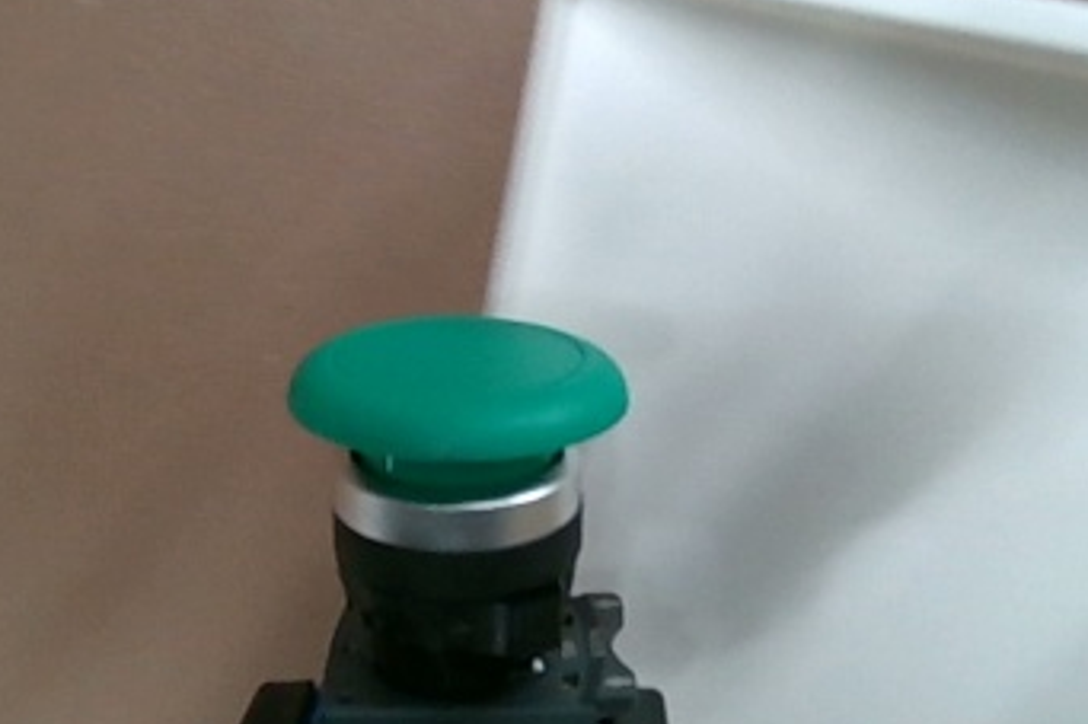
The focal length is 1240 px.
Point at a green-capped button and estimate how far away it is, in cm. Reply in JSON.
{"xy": [457, 406], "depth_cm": 13.8}
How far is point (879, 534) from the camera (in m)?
0.253
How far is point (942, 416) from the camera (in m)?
0.244
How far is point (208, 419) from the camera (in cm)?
27.3
